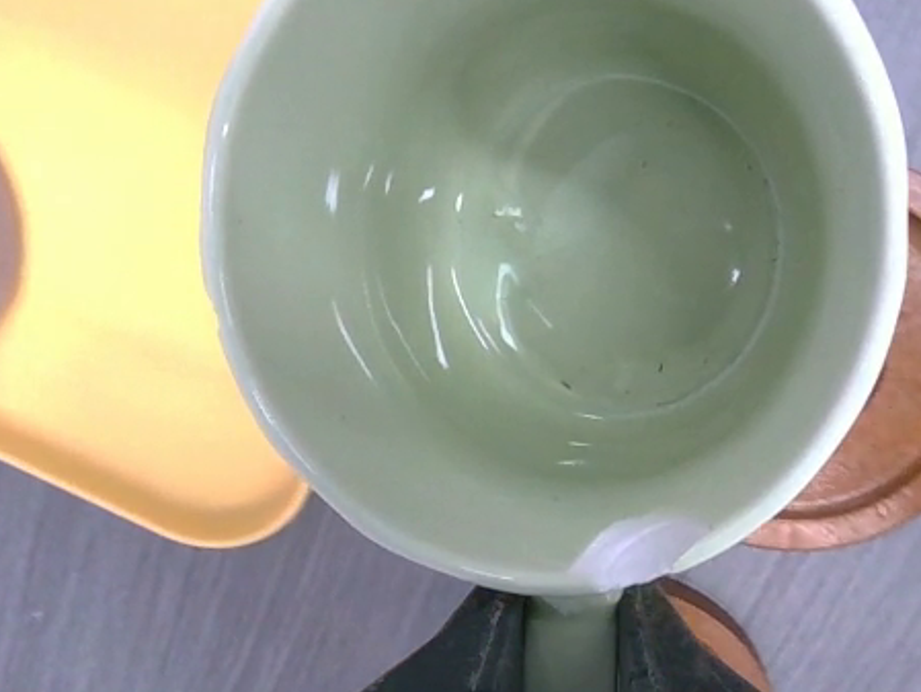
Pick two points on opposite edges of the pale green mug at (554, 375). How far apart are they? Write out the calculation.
Actual size: about 8.0 cm
Opposite edges: (236, 375), (876, 375)
Size in pixels = 876 - 236 = 640 px
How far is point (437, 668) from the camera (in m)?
0.10
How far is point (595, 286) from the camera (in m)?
0.16
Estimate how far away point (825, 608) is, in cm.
27.8
